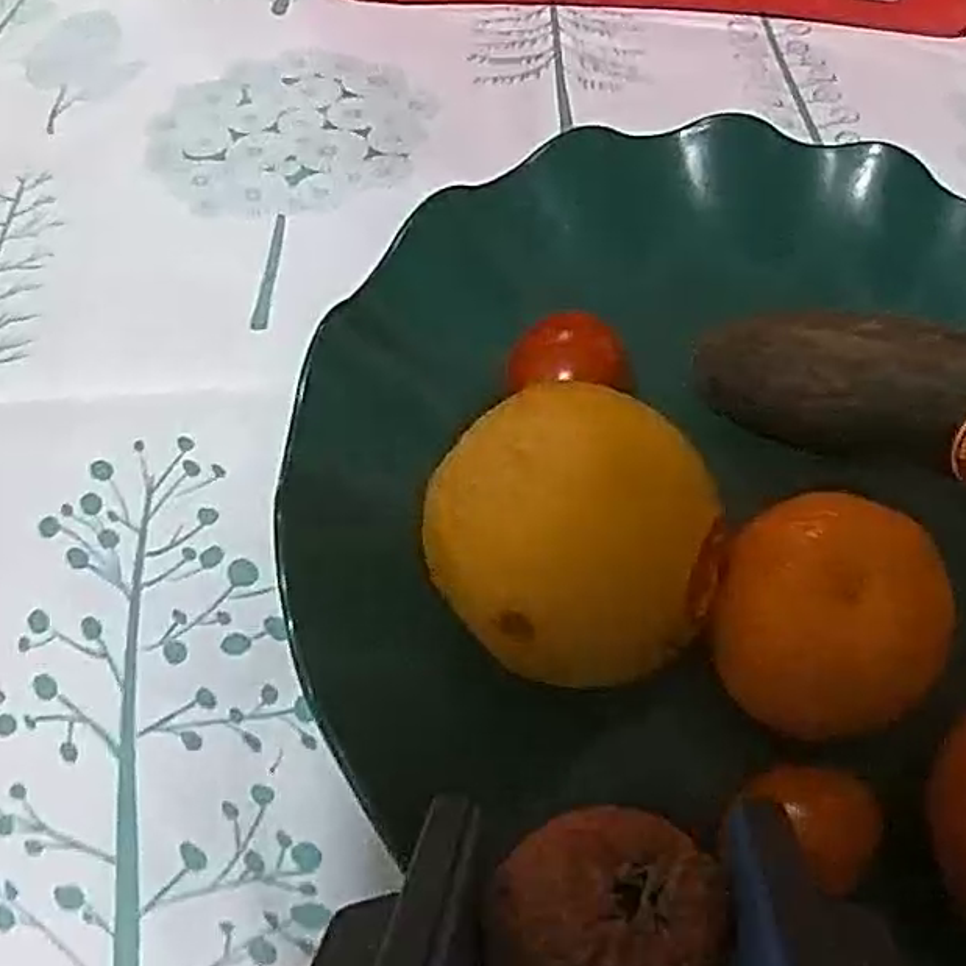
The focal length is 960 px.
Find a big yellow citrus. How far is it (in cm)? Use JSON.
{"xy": [568, 536], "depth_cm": 14.8}
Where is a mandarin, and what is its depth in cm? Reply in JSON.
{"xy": [834, 614], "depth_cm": 15.9}
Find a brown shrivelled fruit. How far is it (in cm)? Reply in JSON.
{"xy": [607, 934], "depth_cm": 9.7}
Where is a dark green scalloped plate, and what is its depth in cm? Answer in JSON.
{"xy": [756, 184], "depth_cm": 24.3}
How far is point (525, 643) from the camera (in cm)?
15.5
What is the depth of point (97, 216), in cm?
22.8
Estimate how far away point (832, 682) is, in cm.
16.1
